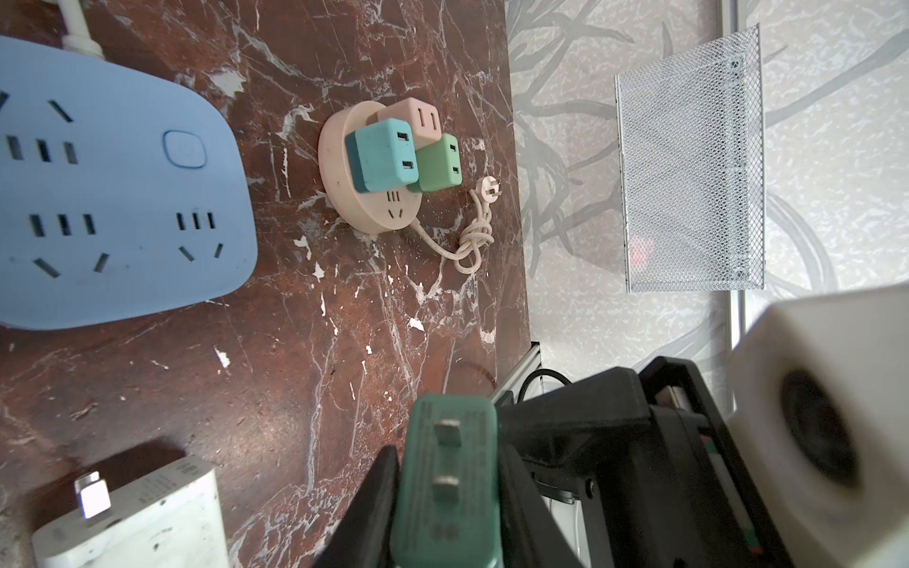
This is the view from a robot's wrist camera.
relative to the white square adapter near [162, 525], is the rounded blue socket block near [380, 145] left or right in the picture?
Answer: right
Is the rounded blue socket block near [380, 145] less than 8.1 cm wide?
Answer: yes
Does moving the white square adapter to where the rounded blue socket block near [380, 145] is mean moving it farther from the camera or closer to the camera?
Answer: farther
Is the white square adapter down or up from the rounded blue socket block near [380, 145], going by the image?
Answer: down
